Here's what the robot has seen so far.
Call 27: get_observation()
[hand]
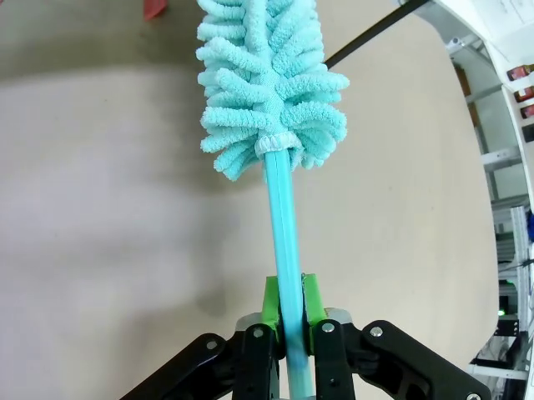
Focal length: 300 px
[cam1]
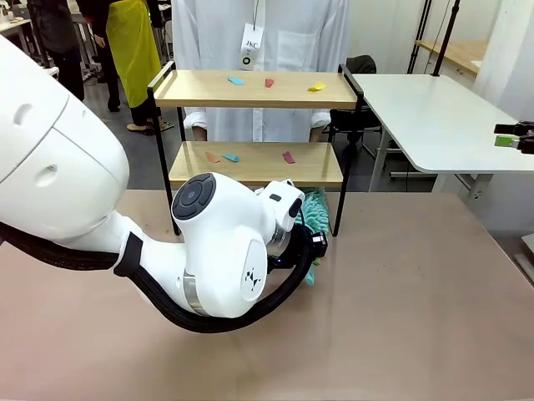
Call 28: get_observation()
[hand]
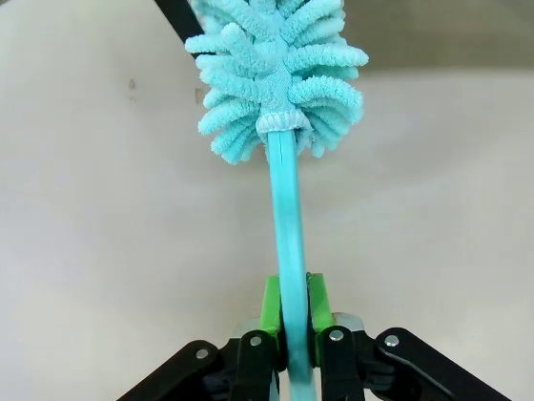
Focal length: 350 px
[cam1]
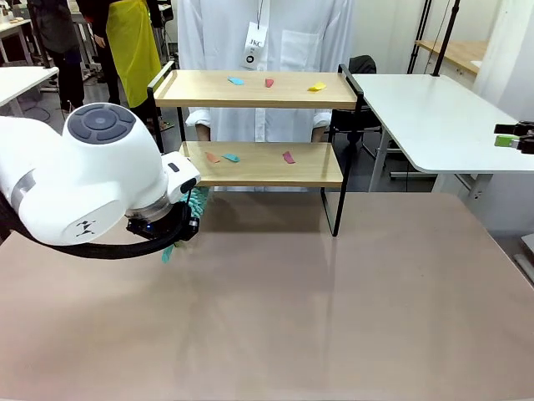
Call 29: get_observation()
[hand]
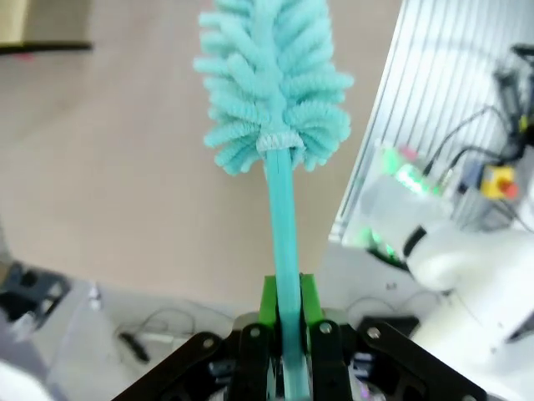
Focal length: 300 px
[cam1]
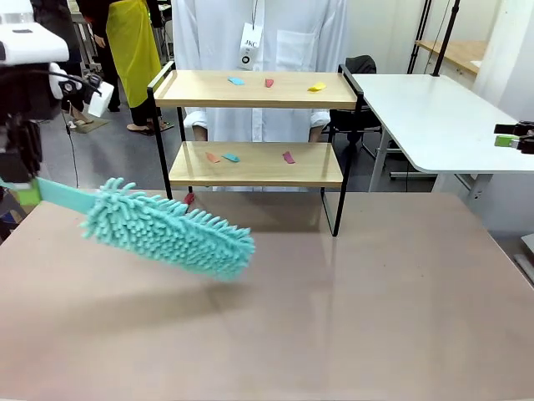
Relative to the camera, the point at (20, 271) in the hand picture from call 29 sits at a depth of 135.7 centimetres.
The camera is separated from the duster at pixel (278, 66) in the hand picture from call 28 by 10.9 centimetres.
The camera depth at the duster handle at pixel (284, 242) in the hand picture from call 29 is 11.7 centimetres.
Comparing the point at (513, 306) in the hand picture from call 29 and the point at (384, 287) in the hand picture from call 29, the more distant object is the point at (384, 287) in the hand picture from call 29.
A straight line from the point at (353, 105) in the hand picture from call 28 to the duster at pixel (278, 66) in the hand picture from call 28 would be 2.9 centimetres long.
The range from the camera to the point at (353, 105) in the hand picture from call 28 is 11.2 centimetres.
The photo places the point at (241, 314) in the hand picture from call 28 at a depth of 24.1 centimetres.
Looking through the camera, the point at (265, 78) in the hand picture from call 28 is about 10.9 centimetres away.
